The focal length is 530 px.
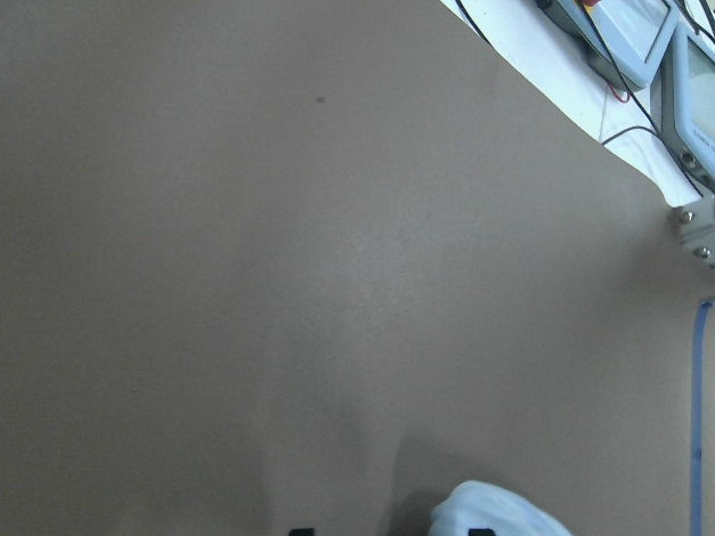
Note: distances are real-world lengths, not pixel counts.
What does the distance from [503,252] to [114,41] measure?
0.629ft

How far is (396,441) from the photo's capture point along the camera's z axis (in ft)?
0.660

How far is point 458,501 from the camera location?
18.8 cm

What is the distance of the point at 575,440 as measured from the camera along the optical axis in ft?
0.828

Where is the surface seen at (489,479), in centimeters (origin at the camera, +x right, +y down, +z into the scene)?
(5.5, 8.7, 21.9)

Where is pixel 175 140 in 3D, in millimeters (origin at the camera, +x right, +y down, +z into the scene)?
(-65, -46, 190)

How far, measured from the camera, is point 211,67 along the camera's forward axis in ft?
0.681

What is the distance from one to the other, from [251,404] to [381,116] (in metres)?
0.144

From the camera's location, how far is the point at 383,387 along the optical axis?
0.205 m

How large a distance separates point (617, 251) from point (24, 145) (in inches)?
11.94

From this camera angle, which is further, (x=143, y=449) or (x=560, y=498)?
(x=560, y=498)

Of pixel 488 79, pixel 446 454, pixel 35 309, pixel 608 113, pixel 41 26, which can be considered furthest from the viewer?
pixel 608 113

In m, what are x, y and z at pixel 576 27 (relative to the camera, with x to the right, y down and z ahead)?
(0.234, -0.256, 0.567)

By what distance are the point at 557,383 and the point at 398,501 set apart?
0.107 meters

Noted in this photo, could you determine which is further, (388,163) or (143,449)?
(388,163)

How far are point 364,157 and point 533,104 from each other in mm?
141

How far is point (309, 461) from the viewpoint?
0.181 metres

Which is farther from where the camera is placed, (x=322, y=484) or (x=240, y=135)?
(x=240, y=135)

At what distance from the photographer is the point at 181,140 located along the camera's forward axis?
0.629ft

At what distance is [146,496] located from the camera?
0.153m

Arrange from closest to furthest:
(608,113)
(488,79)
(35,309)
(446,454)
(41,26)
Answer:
(35,309), (41,26), (446,454), (488,79), (608,113)

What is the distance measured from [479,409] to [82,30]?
0.691 feet

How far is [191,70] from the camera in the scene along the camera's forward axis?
202mm
